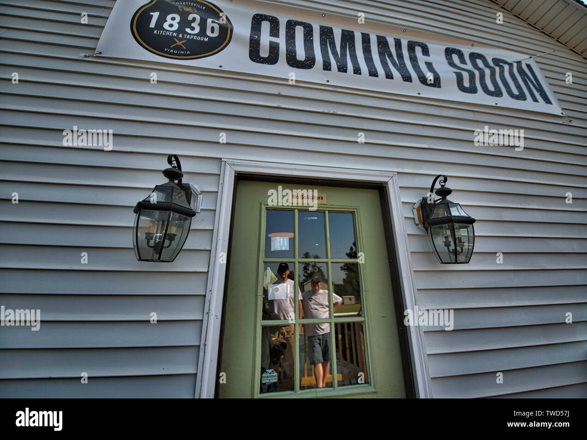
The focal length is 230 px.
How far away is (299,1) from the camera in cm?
198

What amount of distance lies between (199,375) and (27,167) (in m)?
1.56

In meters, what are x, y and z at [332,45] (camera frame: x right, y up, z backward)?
(0.32, 1.43, -1.92)

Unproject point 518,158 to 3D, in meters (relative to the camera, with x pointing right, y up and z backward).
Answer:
(1.95, 0.53, -2.03)

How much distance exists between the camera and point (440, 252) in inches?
59.0

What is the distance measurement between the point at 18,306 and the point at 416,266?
228cm

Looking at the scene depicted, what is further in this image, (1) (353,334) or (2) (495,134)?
(2) (495,134)

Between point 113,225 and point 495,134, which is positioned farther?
point 495,134

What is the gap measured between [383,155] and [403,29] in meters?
1.29

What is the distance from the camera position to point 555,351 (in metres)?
1.64

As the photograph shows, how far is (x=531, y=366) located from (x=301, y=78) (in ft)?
8.43

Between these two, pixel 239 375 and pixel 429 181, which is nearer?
pixel 239 375

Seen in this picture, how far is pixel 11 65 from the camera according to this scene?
150 cm

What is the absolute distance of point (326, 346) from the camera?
1395 millimetres

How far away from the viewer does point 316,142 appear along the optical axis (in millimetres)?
1674

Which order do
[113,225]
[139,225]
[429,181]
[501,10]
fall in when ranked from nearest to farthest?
1. [139,225]
2. [113,225]
3. [429,181]
4. [501,10]

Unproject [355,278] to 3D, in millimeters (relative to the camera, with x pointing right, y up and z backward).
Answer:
(409, -385, -1545)

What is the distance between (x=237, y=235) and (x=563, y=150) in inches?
119

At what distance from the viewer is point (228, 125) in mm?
1592

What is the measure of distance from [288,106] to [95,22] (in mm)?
1495

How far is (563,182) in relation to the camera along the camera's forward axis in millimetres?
2081

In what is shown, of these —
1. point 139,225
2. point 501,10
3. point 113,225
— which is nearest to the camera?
point 139,225
